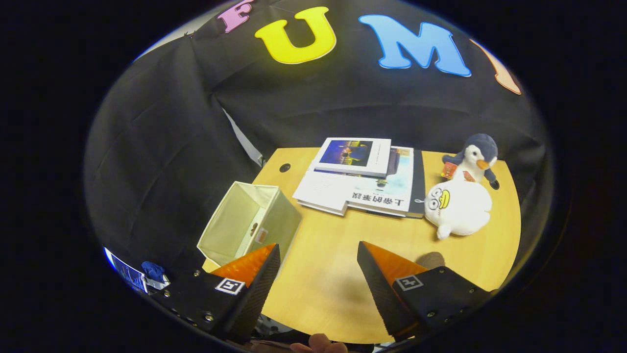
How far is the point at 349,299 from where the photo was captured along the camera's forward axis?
0.284m

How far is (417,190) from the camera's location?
15.40 inches

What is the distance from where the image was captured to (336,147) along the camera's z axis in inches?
21.12

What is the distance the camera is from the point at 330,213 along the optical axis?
0.487 m

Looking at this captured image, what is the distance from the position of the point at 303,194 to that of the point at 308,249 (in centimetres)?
18.3

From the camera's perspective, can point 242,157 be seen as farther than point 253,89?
Yes

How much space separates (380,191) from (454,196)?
7.75 inches

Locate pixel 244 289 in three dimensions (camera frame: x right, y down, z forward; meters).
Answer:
(-0.043, 0.069, 0.064)

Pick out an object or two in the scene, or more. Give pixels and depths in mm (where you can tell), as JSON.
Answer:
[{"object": "pale fabric storage box", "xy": [247, 223], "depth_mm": 533}, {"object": "white plush duck", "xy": [458, 206]}, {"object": "penguin plush", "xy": [477, 157]}, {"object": "round wooden table", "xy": [333, 274], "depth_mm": 347}]

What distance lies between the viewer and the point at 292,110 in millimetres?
669

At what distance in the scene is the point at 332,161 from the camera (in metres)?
0.492

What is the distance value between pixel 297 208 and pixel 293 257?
0.195m

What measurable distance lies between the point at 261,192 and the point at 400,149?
1.533ft

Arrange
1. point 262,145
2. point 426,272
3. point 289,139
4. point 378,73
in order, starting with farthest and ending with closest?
point 262,145 → point 289,139 → point 378,73 → point 426,272

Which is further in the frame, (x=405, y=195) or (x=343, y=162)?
(x=343, y=162)

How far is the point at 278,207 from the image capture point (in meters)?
0.387

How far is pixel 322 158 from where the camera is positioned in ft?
1.700

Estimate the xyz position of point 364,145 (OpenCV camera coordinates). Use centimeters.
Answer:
(14.7, -14.0, 49.9)
